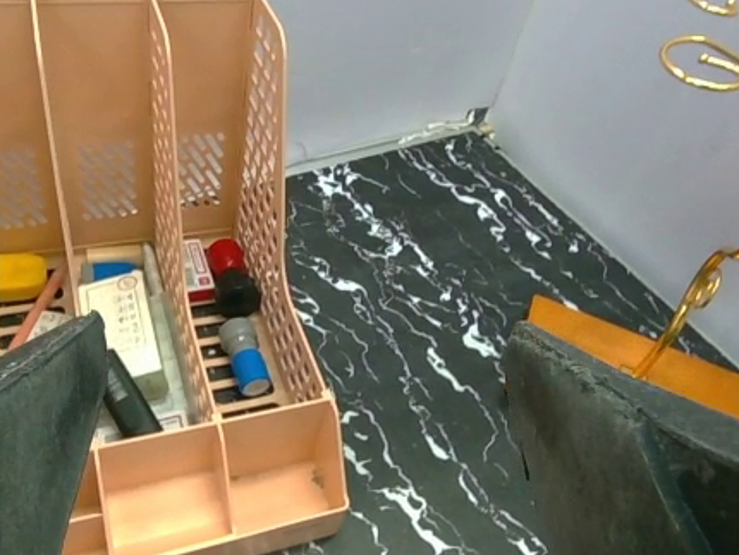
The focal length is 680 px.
the surface at [88, 533] observed depth - 421 millimeters
the surface at [172, 327] z-depth - 566 millimeters
distance between the surface at [372, 195] and the surface at [88, 533] - 484 millimeters
the surface at [193, 335]/the surface at [574, 308] farther from lens - The surface at [574, 308]
measured distance the surface at [310, 475] to the surface at [516, 11] - 638 millimeters
the surface at [172, 327] / the surface at [193, 335] distance - 84 millimeters
distance from camera to the surface at [516, 11] - 860 millimeters
proximity winner the surface at [310, 475] vs the surface at [372, 195] - The surface at [310, 475]
